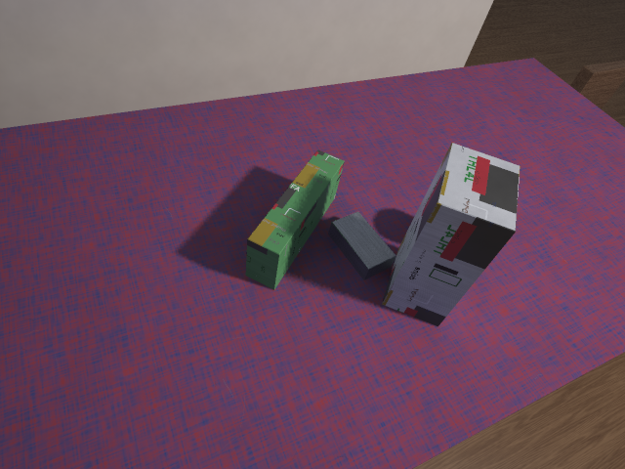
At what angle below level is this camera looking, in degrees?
50
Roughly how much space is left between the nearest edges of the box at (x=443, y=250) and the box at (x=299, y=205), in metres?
0.11
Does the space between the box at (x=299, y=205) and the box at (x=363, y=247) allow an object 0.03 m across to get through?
no
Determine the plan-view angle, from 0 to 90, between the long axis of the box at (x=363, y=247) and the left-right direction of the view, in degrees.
58
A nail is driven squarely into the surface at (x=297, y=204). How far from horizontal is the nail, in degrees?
90
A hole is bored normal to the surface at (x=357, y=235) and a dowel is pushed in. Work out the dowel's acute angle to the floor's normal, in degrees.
0
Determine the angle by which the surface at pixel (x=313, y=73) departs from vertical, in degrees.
0
